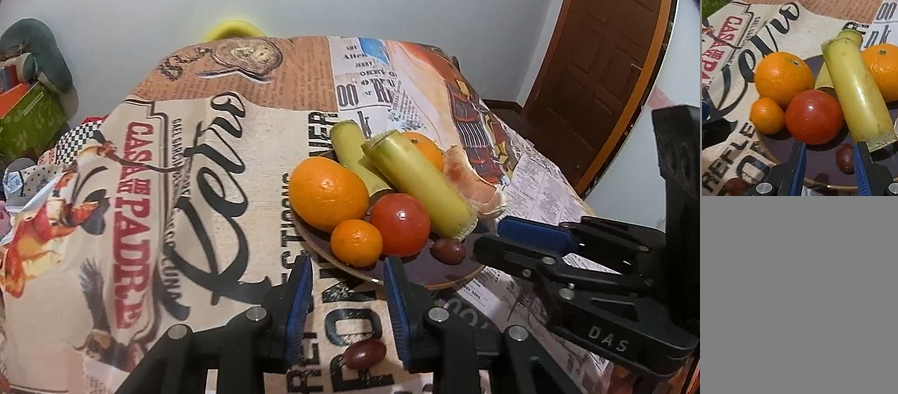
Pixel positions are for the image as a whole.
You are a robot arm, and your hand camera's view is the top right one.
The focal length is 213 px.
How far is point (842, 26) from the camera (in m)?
0.341
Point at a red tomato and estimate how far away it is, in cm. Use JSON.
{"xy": [814, 117], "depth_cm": 17.0}
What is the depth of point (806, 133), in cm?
17.2
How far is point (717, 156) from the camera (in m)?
0.206
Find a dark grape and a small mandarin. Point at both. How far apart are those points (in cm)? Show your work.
Dark grape: at (846, 158), depth: about 15.9 cm
Small mandarin: at (767, 116), depth: about 17.5 cm
Difference in the image plane: about 7.3 cm
Depth difference = 17.5 - 15.9 = 1.6 cm
Total distance = sqrt(difference in the image plane^2 + depth difference^2) = sqrt(7.3^2 + 1.6^2) = 7.5 cm
